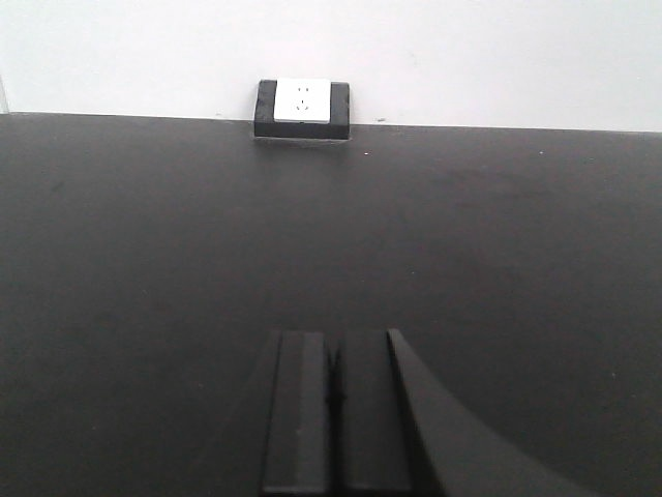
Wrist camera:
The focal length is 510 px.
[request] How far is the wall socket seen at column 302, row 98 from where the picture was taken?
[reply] 795 mm
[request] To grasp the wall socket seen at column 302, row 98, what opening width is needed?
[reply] 87 mm
